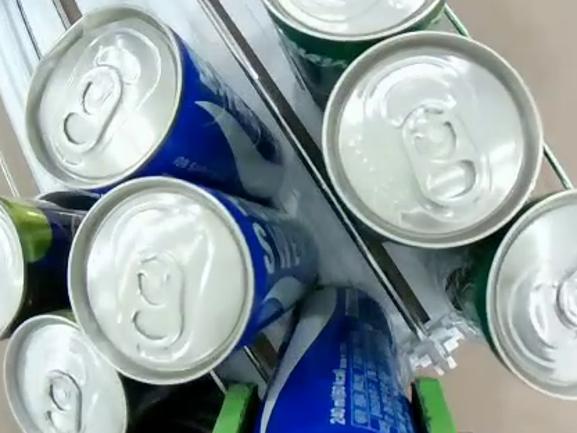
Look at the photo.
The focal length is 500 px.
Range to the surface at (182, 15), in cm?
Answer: It's 27.0 centimeters away.
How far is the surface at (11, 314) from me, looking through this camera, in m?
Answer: 0.147 meters.
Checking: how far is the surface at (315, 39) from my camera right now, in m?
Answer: Maybe 0.119 meters.
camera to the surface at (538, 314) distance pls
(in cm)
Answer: Approximately 10.5 centimeters.
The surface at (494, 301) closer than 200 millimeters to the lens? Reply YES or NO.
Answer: YES
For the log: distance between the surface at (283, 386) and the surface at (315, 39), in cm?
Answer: Approximately 9.1 centimeters.
